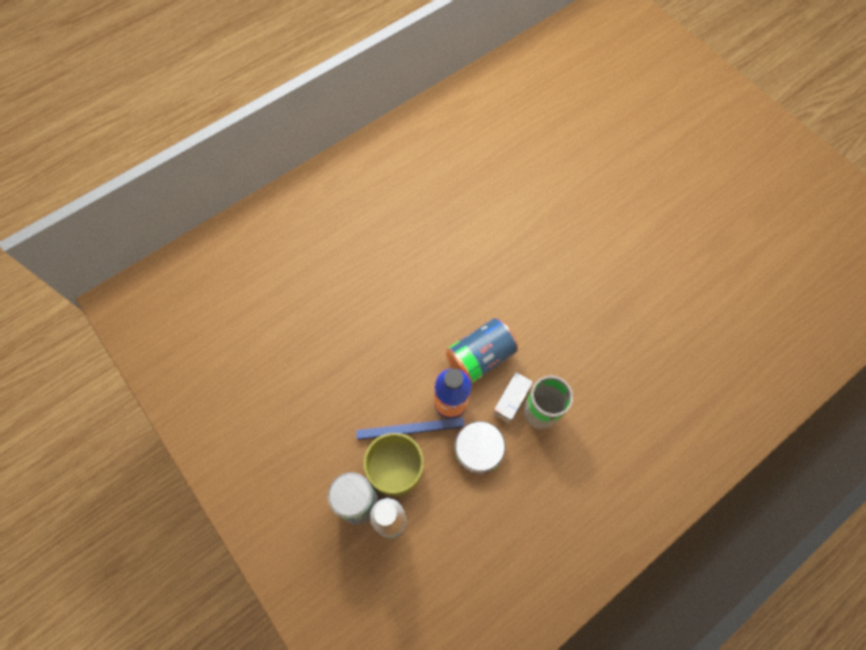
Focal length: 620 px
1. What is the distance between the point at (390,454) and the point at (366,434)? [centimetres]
Roughly 5.4 centimetres.
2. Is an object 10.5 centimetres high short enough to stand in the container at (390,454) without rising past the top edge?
Nope.
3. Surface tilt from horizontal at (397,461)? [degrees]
Roughly 0°.
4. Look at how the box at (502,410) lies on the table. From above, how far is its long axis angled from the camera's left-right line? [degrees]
Roughly 59°.
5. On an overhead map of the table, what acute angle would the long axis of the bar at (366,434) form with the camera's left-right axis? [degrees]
Roughly 7°.
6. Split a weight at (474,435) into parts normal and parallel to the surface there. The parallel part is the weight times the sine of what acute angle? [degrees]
Roughly 0°.
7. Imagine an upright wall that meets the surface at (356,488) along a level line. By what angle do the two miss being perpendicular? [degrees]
Roughly 0°.
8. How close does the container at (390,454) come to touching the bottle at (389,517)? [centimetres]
Roughly 1.5 centimetres.
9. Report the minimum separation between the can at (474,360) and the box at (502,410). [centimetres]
Roughly 2.9 centimetres.
